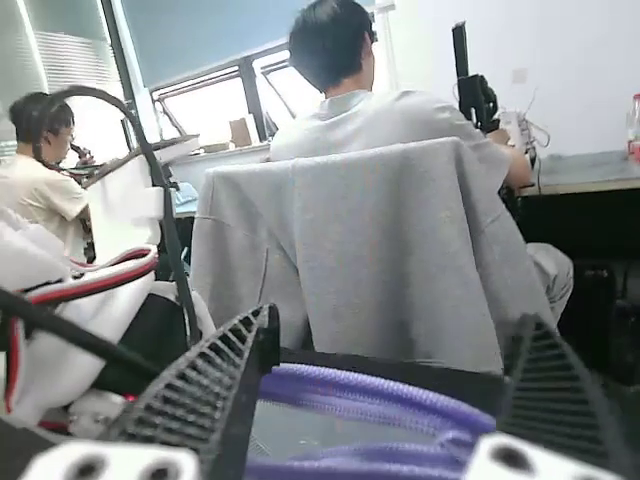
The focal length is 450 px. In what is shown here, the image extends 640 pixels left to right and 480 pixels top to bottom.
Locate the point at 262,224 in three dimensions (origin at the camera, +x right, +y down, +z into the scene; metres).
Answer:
(-0.077, -0.016, 0.663)

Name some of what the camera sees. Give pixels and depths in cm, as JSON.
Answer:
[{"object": "grey-draped chair", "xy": [370, 250], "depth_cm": 58.7}, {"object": "cluttered desk", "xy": [591, 170], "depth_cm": 120.1}]

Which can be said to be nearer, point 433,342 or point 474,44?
point 433,342

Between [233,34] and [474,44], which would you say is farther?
[233,34]

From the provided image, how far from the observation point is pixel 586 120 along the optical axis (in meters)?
1.56

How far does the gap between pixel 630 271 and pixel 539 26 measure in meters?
0.93

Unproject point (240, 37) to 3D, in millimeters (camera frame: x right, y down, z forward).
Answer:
(-386, -1029, 2358)

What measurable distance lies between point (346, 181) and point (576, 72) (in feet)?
4.54

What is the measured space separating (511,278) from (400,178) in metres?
0.19

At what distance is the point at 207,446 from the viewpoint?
3.18 inches

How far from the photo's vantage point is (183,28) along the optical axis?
8.355ft

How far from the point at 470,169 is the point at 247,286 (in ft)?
1.16

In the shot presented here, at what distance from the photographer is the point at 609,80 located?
150.4cm

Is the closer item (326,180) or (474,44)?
(326,180)

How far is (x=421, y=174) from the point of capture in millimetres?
550

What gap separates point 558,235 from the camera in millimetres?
1186

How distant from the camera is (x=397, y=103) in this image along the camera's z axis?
0.70 meters

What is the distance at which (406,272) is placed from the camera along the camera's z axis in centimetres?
59.2
